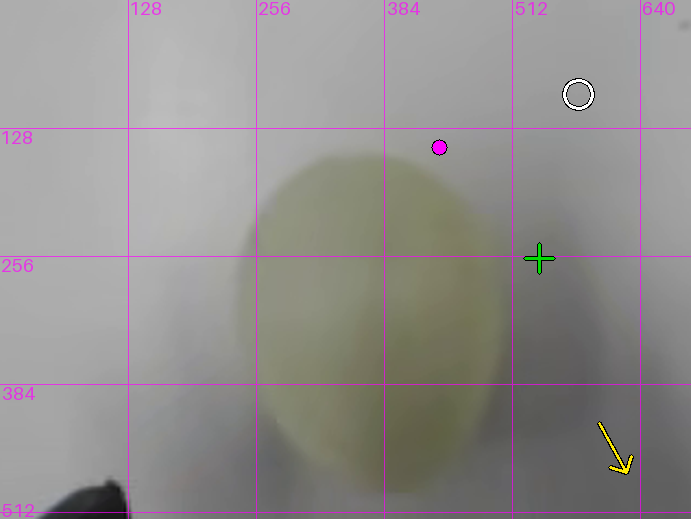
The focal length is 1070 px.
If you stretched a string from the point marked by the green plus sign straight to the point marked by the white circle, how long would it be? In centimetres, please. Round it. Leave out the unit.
3

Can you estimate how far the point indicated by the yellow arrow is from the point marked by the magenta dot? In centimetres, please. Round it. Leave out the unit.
7

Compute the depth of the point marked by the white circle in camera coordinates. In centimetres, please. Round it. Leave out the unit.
20

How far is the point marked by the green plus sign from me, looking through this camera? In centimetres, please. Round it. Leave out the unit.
20

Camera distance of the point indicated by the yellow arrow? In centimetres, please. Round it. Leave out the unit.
21

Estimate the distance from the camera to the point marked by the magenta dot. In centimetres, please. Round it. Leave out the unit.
20

